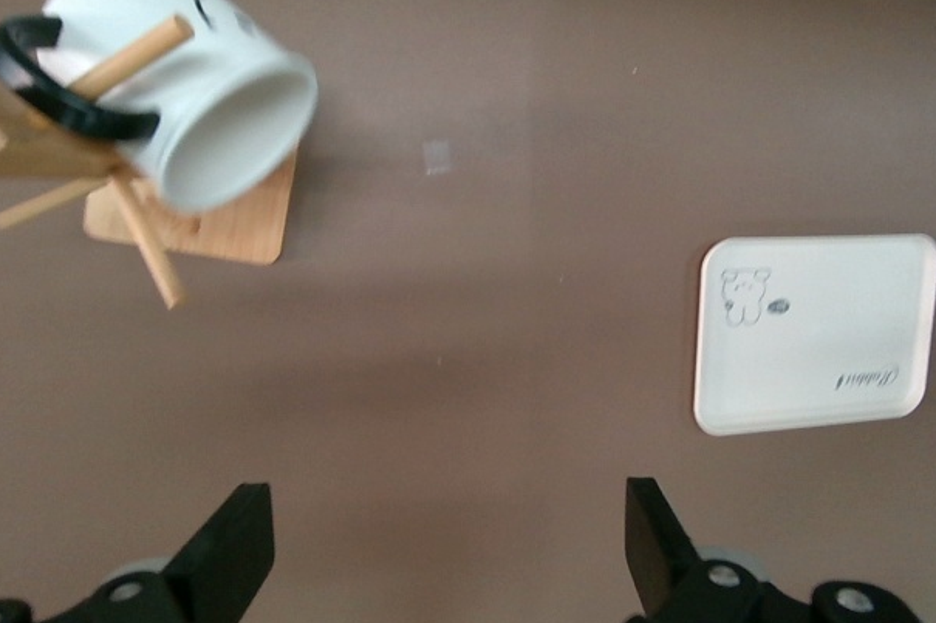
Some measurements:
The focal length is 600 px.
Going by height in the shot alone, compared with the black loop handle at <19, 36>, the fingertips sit lower.
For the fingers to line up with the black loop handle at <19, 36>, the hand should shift 17 cm left.
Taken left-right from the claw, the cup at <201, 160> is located 13 cm left.
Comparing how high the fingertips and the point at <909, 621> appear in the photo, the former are higher.
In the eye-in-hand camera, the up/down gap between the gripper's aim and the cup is 10 cm up.
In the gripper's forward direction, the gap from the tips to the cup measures 14 cm.
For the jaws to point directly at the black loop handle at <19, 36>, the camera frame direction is up.
